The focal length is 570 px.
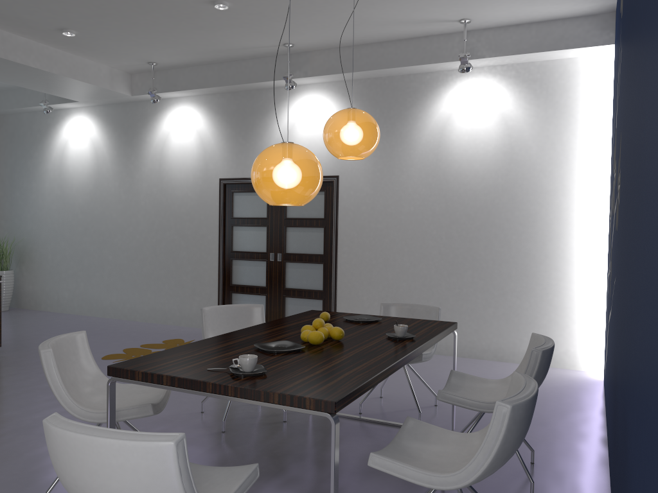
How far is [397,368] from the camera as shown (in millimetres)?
2734

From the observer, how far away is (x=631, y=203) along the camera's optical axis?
2.12m

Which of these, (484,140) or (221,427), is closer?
(221,427)

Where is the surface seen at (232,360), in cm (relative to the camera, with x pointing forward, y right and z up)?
(270, -46, -54)

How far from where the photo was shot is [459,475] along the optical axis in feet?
6.98

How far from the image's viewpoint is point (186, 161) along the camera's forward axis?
25.9 feet

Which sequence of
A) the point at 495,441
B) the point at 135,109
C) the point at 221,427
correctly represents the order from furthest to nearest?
the point at 135,109 > the point at 221,427 > the point at 495,441

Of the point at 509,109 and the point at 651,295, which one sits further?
the point at 509,109

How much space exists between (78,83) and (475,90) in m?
4.91

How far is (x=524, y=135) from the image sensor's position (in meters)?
6.02

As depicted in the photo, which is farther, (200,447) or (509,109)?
(509,109)

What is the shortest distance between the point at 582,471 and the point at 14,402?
4140mm

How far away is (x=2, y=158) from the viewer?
952 cm

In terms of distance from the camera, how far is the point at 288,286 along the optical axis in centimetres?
731

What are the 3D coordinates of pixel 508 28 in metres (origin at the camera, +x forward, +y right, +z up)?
(5.78, 1.82, 2.21)

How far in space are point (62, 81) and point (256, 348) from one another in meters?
5.75

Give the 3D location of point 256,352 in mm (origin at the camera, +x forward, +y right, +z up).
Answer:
(2868, -367, -535)

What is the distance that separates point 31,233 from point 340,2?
6.67m

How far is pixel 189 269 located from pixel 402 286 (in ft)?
10.1

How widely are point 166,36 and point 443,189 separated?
11.5 feet

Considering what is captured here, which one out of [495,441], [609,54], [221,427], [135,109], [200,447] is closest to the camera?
[495,441]

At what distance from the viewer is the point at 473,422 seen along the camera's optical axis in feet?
11.4

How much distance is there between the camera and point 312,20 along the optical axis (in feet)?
18.7
